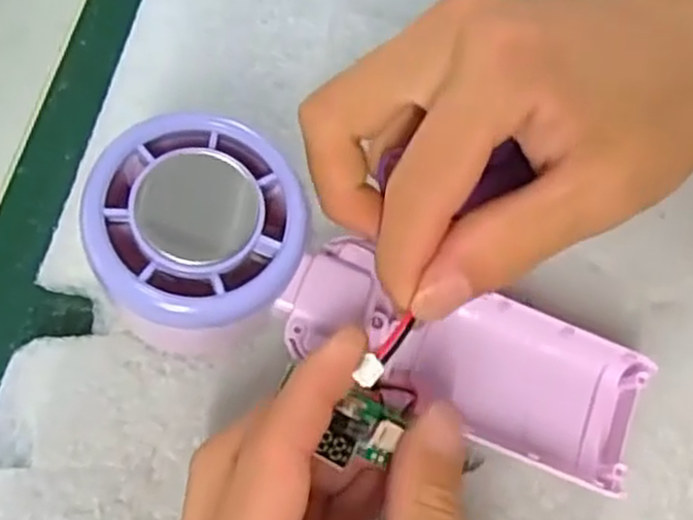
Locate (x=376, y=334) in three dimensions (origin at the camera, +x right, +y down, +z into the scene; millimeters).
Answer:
(9, 21, 229)

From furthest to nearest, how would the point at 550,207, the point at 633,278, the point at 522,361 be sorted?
the point at 633,278 > the point at 522,361 > the point at 550,207

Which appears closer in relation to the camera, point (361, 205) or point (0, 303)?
point (361, 205)

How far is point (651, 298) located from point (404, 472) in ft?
0.389

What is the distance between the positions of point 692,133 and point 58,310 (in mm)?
194

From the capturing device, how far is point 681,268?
267mm

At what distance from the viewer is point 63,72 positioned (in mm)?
276

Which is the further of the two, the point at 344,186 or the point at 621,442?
the point at 621,442

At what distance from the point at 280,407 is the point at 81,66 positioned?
15.6cm

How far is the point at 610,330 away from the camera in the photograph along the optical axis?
25.5 centimetres

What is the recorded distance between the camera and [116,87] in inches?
10.33

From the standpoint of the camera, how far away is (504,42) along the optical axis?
0.186 m

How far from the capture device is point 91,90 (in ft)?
0.901

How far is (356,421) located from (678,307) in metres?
0.122

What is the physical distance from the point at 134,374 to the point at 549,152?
13.5cm

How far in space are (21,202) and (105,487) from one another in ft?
0.324

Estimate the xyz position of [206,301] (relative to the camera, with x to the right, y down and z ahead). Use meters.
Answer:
(-0.034, 0.010, 0.194)

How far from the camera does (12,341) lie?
24.8 centimetres

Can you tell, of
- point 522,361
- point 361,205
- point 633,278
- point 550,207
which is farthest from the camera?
point 633,278

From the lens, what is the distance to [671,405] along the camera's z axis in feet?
0.814

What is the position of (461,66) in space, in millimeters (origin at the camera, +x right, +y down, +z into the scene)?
(28, -46, 189)

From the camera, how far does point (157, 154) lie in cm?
20.3
